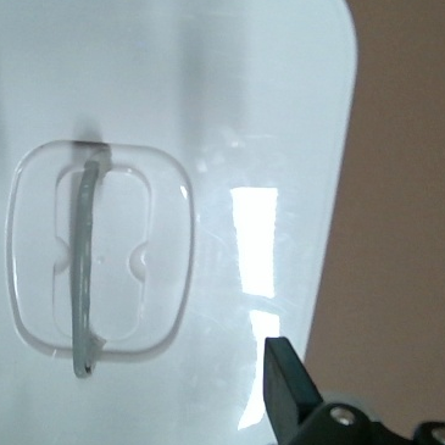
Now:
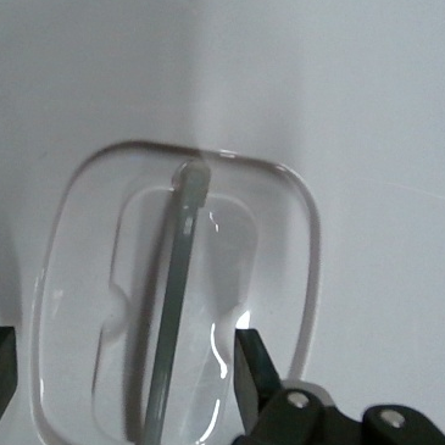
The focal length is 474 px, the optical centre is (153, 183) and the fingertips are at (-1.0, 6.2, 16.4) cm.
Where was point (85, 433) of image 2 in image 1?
[51, 334]
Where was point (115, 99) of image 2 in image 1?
[43, 112]
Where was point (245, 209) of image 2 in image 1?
[140, 179]
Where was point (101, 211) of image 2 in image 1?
[44, 190]
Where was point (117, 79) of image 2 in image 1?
[43, 99]
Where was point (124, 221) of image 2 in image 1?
[59, 194]
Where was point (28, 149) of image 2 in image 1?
out of view
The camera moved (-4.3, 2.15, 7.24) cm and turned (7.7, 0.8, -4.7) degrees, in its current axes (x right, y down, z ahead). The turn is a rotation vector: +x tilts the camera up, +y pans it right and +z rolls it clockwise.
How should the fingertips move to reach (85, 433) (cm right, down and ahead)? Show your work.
Same point in image 1: (51, 334)
Lens distortion: small
Corrected for the turn = (51, 334) rotated by (-7.7, -0.8, 4.7) degrees = (23, 398)
Shift in x = 23 - 85 = -62 px
Pixels from centre = 23 - 153 = -130 px
Depth = (focal length × move right - pixels from centre × move ahead) / shift = (474 × (-4.3) - (-130) × 7.24) / (-62) = (-2038.2 - (-941.2)) / (-62) = -1097 / (-62) = 17.7 cm
Right of the camera = (x - centre x) × depth / focal length = (85 - 153) × 17.7 / 474 = -2.5 cm
Down from the camera = (y - centre y) × depth / focal length = (433 - 183) × 17.7 / 474 = 9.3 cm
From the fingertips = (right, down, depth) - fingertips = (-2.5, 9.3, 17.7) - (-1.0, 6.2, 16.4) = (-1.5, 3.1, 1.3) cm
If I closed now, would that point be between the fingertips? no
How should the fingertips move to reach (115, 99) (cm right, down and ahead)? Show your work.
Same point in image 1: (43, 112)
Lens distortion: small
Corrected for the turn = (43, 112) rotated by (-7.7, -0.8, 4.7) degrees = (41, 167)
Shift in x = 41 - 115 = -74 px
Pixels from centre = 41 - 153 = -112 px
Depth = (focal length × move right - pixels from centre × move ahead) / shift = (474 × (-4.3) - (-112) × 7.24) / (-74) = (-2038.2 - (-810.88)) / (-74) = -1227.32 / (-74) = 16.6 cm
Right of the camera = (x - centre x) × depth / focal length = (115 - 153) × 16.6 / 474 = -1.3 cm
Down from the camera = (y - centre y) × depth / focal length = (99 - 183) × 16.6 / 474 = -2.9 cm
From the fingertips = (right, down, depth) - fingertips = (-1.3, -2.9, 16.6) - (-1.0, 6.2, 16.4) = (-0.3, -9.1, 0.2) cm
If I closed now, would that point be between the fingertips? no
